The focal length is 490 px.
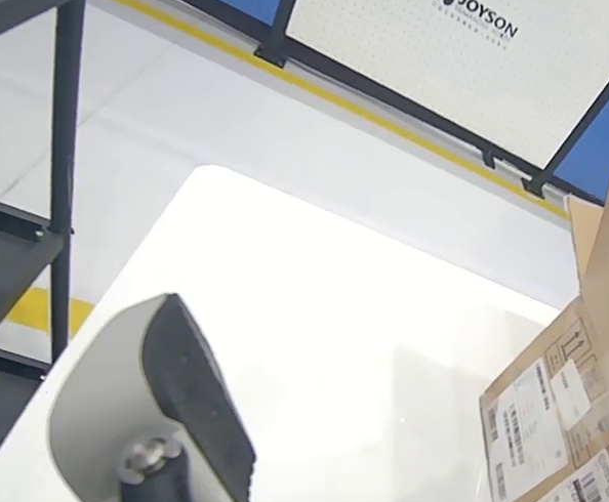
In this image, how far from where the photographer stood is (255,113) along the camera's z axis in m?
2.083

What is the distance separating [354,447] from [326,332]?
11.7 centimetres

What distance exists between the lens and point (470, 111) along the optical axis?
2.448 m

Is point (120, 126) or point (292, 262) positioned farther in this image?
point (120, 126)

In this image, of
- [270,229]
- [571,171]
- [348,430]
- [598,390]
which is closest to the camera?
[598,390]

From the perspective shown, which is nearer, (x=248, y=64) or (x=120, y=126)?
(x=120, y=126)

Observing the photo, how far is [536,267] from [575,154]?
2.805ft

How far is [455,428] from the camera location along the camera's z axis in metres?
0.424

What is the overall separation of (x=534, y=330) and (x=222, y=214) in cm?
39.2

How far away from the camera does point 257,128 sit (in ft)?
6.567

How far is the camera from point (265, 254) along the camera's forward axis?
51.6 centimetres

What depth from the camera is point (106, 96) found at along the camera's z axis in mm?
1785

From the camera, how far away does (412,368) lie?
464 millimetres

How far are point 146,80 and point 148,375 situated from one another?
2010 millimetres

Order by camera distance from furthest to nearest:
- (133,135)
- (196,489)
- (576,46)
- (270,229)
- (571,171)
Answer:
(571,171) → (576,46) → (133,135) → (270,229) → (196,489)

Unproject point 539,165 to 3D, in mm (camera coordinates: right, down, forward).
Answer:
(1270, -489, 2550)

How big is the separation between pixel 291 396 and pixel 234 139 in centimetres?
158.4

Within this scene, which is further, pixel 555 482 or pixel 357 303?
pixel 357 303

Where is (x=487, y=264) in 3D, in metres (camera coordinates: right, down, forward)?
(0.736, 0.048, 1.917)

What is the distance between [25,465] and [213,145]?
157.7cm

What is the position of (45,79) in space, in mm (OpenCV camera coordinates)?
(-762, -506, 1730)

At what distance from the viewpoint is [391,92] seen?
8.111 feet

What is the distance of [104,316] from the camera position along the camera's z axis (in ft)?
1.326
